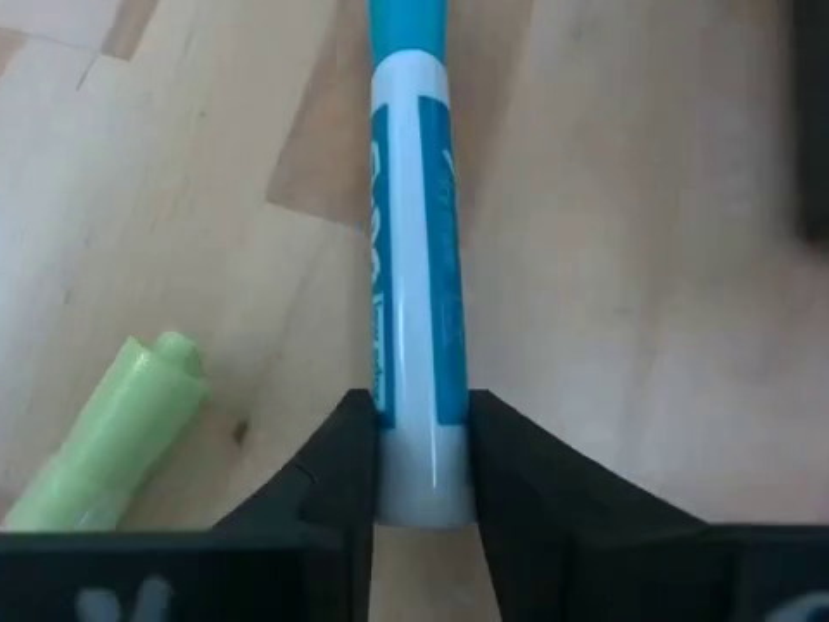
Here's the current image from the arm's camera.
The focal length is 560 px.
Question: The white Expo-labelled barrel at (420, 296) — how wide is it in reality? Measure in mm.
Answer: 15 mm

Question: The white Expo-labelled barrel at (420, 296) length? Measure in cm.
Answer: 8.9 cm

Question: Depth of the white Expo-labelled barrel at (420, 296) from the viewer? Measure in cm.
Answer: 9.8 cm

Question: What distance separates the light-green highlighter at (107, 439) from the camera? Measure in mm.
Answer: 101 mm

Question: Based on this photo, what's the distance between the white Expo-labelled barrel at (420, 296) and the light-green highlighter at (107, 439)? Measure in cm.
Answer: 6.2 cm

